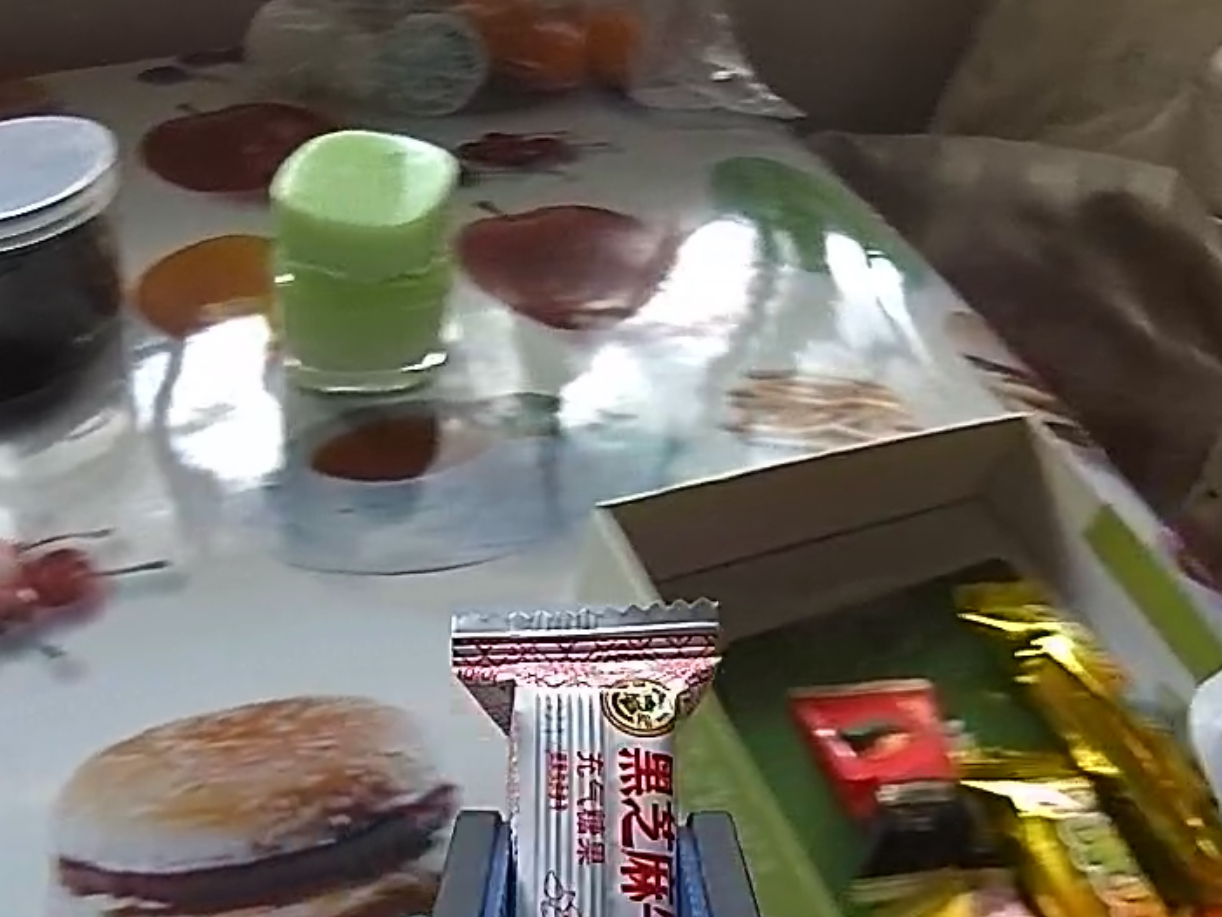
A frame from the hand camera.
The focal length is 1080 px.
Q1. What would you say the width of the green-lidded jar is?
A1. 51 millimeters

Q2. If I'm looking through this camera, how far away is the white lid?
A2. 265 millimeters

